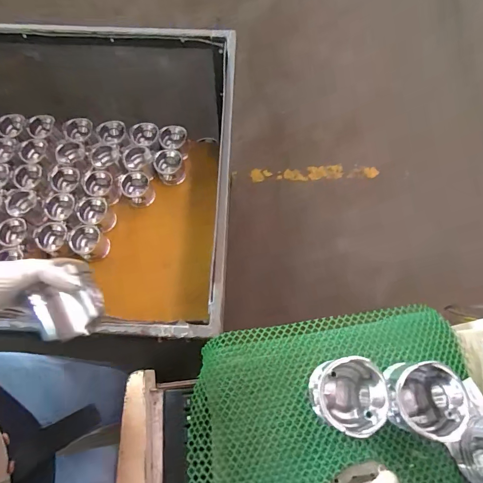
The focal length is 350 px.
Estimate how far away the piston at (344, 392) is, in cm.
48.0
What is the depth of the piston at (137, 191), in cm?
112.1
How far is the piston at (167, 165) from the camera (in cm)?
113.9
